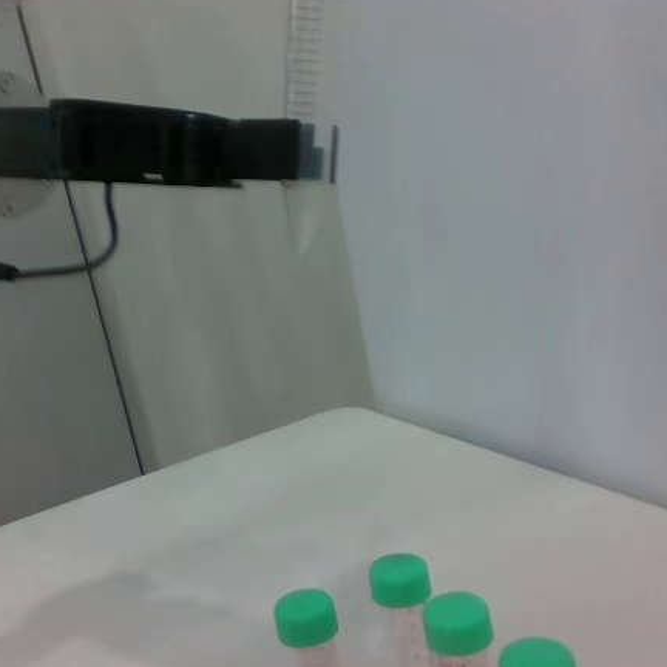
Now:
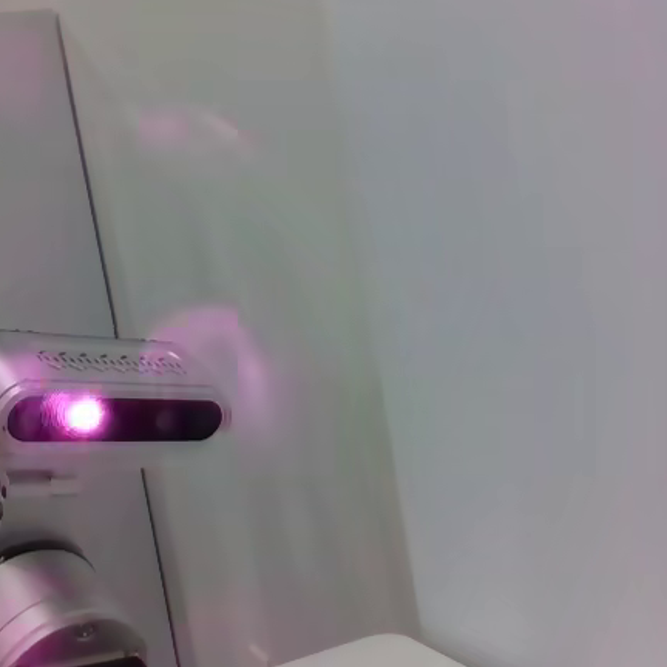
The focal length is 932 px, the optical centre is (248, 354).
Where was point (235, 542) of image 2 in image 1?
[191, 353]
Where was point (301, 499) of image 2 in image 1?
[254, 302]
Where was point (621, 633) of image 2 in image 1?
[558, 377]
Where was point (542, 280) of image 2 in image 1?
[488, 30]
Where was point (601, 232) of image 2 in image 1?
out of view
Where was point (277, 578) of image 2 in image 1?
[234, 382]
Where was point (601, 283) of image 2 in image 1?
[545, 26]
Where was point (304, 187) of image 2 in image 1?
out of view
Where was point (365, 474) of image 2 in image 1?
[315, 270]
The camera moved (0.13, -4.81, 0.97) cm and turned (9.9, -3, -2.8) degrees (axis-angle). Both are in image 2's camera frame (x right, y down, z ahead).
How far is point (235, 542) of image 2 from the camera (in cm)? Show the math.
Match in image 1: (191, 353)
Lens distortion: small
Without the rotation = (191, 353) rotated by (-9.9, 3, 2.8) degrees = (236, 514)
Shift in y = 514 − 542 = -28 px
Pixels from centre = 514 − 354 = 160 px
Depth = (focal length × move down − pixels from centre × move ahead) / shift = (932 × (-4.81) − 160 × 0.97) / (-28) = (-4482.92 − 155.2) / (-28) = -4638.12 / (-28) = 165.6 cm
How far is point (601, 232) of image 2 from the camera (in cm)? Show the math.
Match in image 1: out of view, so can't triangulate
Depth ≈ 61.5 cm
